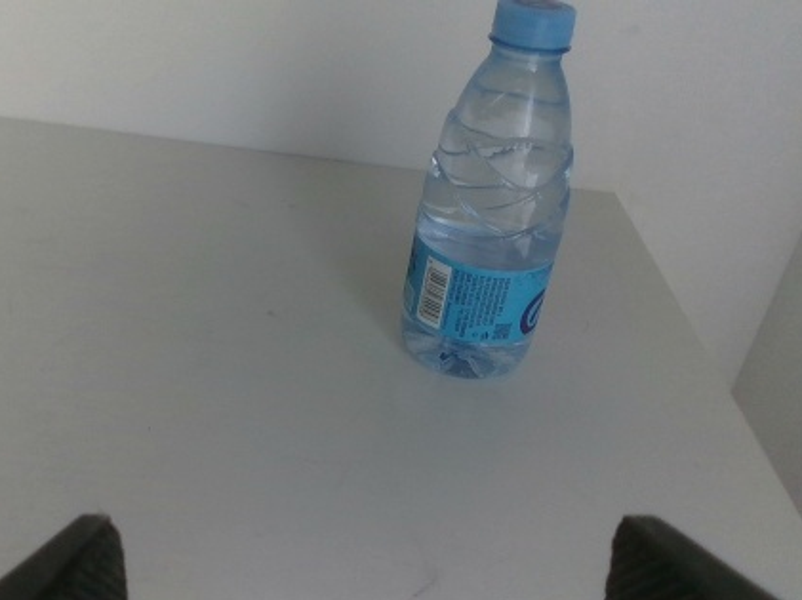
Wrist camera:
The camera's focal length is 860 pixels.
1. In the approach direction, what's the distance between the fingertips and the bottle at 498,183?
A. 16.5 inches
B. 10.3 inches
B
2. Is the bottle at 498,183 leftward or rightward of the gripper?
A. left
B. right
B
